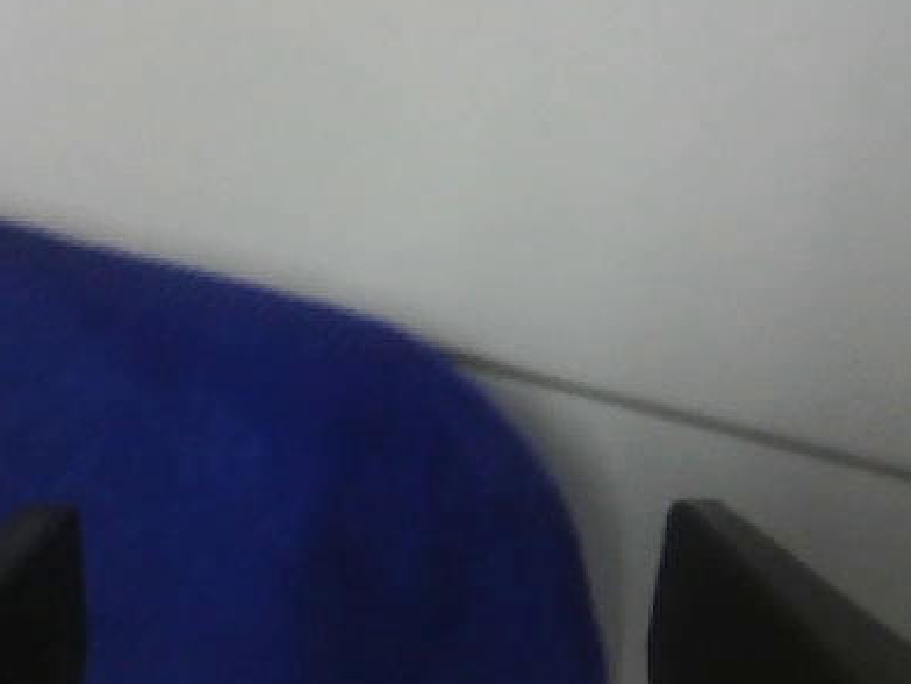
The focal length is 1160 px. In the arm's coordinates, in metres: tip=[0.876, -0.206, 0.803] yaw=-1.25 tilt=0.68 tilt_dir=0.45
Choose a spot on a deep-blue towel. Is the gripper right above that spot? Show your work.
Deep-blue towel: at (347, 657)
Going straight down, the gripper lands at: (402, 613)
Error right in the image ≈ -0.009 m
Error up in the image ≈ -0.006 m
Image right, in the arm's axes = (cos(yaw), sin(yaw)) = (cos(-1.25), sin(-1.25)) = (0.315, -0.949)
Image up, in the arm's axes = (-sin(yaw), cos(yaw)) = (0.949, 0.315)
Move = error right × image right + error up × image up = -0.009 × (0.315, -0.949) + (-0.006) × (0.949, 0.315) = (-0.009, 0.007) m
Target = tip + move = (0.876, -0.206) + (-0.009, 0.007) = (0.867, -0.199) m
Distance to move = √((-0.009)² + 0.007²) = 0.011 m
Lined up (within 0.02 m)? 0.011 < 0.02, so yes
